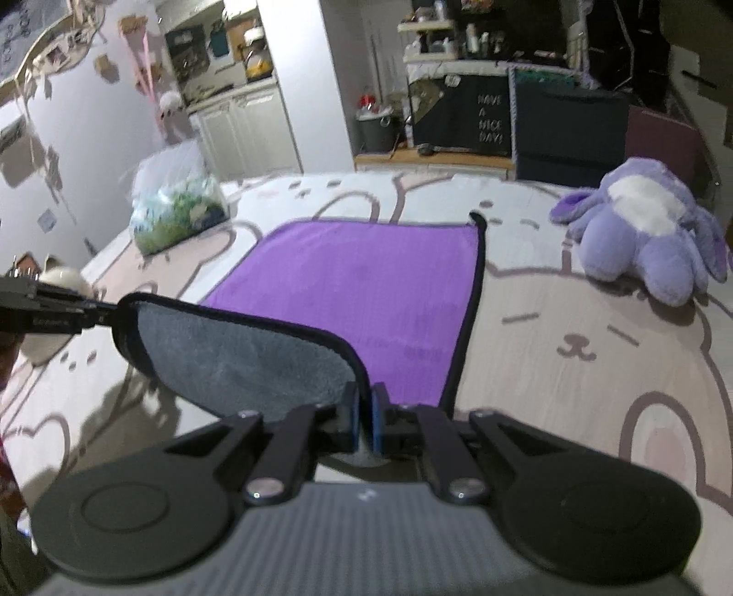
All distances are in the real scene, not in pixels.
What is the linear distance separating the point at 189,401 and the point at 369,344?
0.564 feet

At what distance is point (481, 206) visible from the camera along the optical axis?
42.6 cm

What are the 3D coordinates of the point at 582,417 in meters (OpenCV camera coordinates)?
(0.155, 0.076, 0.201)

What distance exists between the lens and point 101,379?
1.026 feet

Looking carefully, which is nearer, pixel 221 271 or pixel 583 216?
pixel 583 216

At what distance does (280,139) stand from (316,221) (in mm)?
2178

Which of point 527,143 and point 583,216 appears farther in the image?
point 527,143

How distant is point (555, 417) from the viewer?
0.208 m

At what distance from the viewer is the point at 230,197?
2.041 ft

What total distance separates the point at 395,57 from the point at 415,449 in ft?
8.371

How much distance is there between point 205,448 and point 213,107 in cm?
292.6

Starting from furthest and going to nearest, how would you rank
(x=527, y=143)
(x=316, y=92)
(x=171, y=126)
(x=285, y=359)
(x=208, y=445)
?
1. (x=316, y=92)
2. (x=171, y=126)
3. (x=527, y=143)
4. (x=285, y=359)
5. (x=208, y=445)

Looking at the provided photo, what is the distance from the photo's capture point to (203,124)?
2.310 m

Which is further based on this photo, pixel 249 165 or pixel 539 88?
pixel 249 165

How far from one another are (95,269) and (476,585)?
792 millimetres

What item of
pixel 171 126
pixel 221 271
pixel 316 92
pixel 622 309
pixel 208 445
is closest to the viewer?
pixel 208 445

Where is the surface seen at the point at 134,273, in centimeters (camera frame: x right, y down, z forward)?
(-39.8, -6.6, 48.2)

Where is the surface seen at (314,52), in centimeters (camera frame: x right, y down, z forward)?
(-32.6, -158.8, 161.9)

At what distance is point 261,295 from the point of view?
35.8 centimetres

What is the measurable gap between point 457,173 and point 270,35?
1530mm

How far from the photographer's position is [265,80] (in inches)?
73.83

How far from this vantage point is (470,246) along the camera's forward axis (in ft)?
1.173

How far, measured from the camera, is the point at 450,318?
29.0cm
